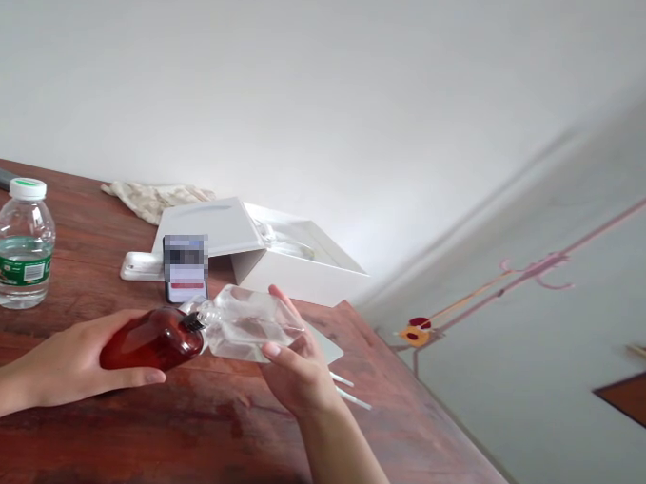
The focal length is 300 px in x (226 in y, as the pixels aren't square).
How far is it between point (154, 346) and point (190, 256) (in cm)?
24.2

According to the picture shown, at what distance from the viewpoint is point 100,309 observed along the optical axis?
1.107 ft

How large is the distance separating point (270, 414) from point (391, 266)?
4.001 ft

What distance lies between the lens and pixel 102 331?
0.736ft

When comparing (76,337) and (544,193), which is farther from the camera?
(544,193)

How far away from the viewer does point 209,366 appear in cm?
36.5

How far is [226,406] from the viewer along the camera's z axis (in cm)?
32.9

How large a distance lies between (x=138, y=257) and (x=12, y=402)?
29.4cm

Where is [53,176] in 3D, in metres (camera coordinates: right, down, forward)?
(-0.709, -0.255, 0.617)

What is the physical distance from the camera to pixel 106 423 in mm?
227

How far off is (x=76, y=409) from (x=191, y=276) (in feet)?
0.892

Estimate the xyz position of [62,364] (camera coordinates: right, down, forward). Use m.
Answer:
(-0.206, 0.142, 0.186)

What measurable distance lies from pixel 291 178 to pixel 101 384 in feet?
3.452

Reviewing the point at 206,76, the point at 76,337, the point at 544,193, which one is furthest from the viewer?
the point at 544,193

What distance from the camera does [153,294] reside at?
16.55 inches

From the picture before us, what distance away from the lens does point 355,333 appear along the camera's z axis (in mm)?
639

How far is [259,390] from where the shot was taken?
0.374 metres

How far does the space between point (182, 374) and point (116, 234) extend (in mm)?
403

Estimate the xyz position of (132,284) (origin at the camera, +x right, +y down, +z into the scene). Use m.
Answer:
(-0.291, 0.094, 0.414)

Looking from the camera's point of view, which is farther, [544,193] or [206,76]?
[544,193]

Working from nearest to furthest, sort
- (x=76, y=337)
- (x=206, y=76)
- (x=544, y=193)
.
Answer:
(x=76, y=337) < (x=206, y=76) < (x=544, y=193)

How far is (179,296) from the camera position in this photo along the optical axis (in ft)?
1.370
